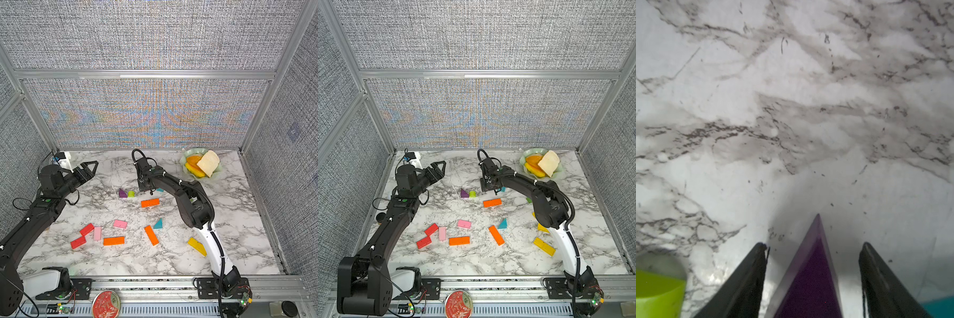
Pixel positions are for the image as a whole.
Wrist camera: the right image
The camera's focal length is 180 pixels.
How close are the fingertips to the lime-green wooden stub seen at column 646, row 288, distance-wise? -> 8.9 centimeters.
